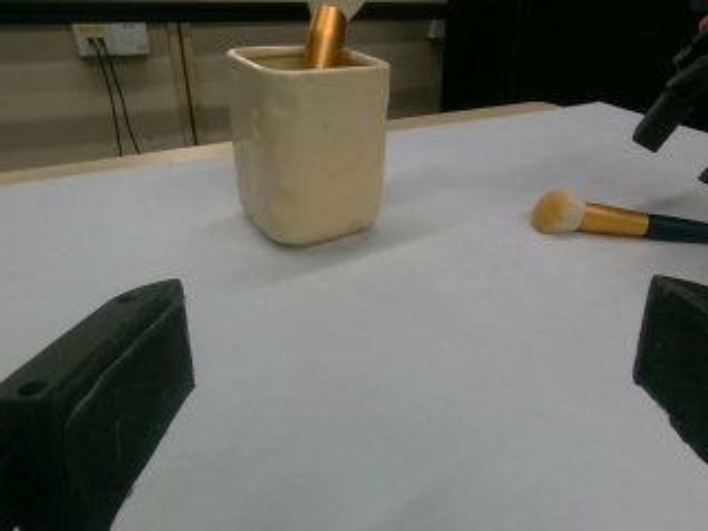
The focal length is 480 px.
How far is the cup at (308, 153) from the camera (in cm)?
28.8
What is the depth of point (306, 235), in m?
0.303
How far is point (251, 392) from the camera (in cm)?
20.7
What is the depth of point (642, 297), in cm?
28.2
